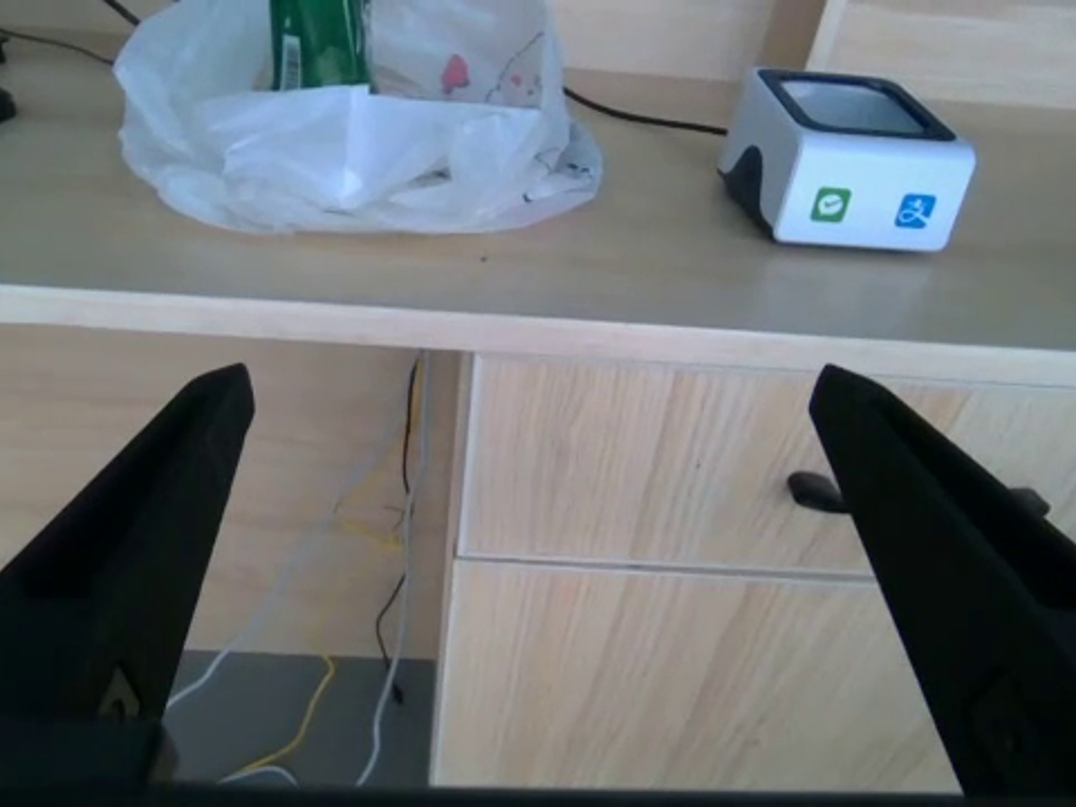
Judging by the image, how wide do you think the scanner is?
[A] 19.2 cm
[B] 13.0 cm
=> B
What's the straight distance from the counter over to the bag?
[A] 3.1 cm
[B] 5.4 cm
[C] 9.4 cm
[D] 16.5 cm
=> C
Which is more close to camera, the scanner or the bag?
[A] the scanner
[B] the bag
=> B
